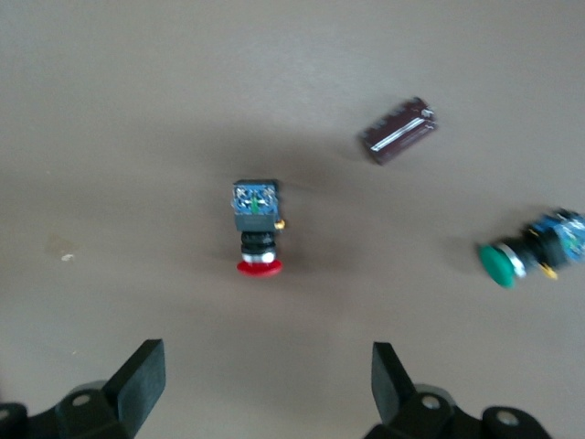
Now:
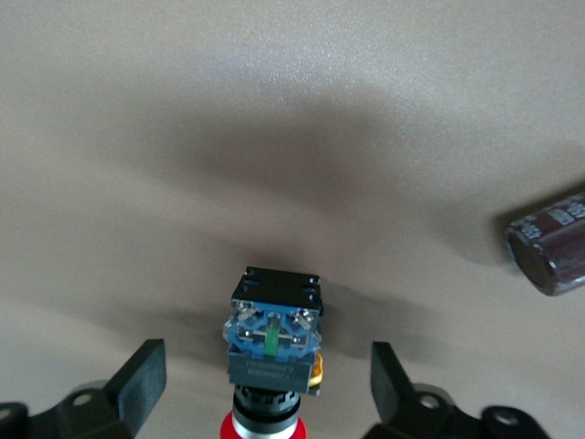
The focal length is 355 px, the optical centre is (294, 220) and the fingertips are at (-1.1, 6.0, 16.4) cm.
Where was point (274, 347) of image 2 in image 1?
[256, 208]
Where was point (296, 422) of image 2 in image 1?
[274, 255]
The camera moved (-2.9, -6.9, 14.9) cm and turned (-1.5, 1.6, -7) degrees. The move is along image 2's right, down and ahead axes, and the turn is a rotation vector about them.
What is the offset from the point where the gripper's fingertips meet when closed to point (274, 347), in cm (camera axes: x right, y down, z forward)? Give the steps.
In image 1: (256, 208)
Lens distortion: small
With the camera's turn undone = (256, 208) rotated by (1.5, -1.6, 7) degrees = (248, 193)
Shift in y = 193 - 347 = -154 px
Pixels from centre = 193 - 220 = -27 px
Depth = (focal length · move down - pixels from centre · move ahead) / shift = (355 · (-6.9) - (-27) · 14.9) / (-154) = (-2449.5 - (-402.3)) / (-154) = -2047.2 / (-154) = 13.3 cm
Right of the camera = (x - centre x) · depth / focal length = (274 - 294) · 13.3 / 355 = -0.7 cm
Down from the camera = (y - centre y) · depth / focal length = (347 - 220) · 13.3 / 355 = 4.8 cm
Offset = (right, down, depth) - fingertips = (-0.7, 4.8, 13.3) - (-1.1, 6.0, 16.4) = (0.4, -1.2, -3.1) cm
Would the fingertips close on that exact spot? maybe
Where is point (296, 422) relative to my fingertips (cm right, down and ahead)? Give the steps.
In image 1: (274, 255)
Lens distortion: small
With the camera's turn undone = (274, 255) rotated by (1.5, -1.6, 7) degrees = (261, 242)
Shift in y = 242 - 422 = -180 px
Pixels from centre = 242 - 220 = 22 px
Depth = (focal length · move down - pixels from centre · move ahead) / shift = (355 · (-6.9) - 22 · 14.9) / (-180) = (-2449.5 - 327.8) / (-180) = -2777.3 / (-180) = 15.4 cm
Right of the camera = (x - centre x) · depth / focal length = (296 - 294) · 15.4 / 355 = 0.1 cm
Down from the camera = (y - centre y) · depth / focal length = (422 - 220) · 15.4 / 355 = 8.8 cm
Offset = (right, down, depth) - fingertips = (0.1, 8.8, 15.4) - (-1.1, 6.0, 16.4) = (1.2, 2.8, -1.0) cm
Would the fingertips close on that exact spot? no
